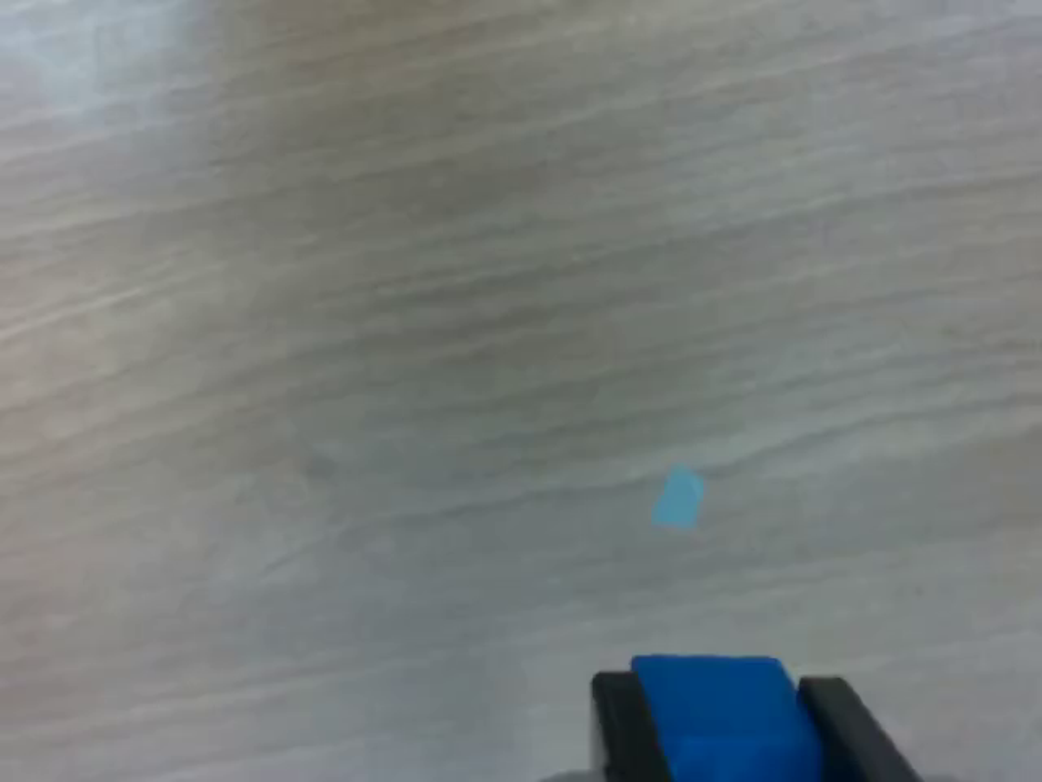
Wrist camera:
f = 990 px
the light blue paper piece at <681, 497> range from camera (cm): 24
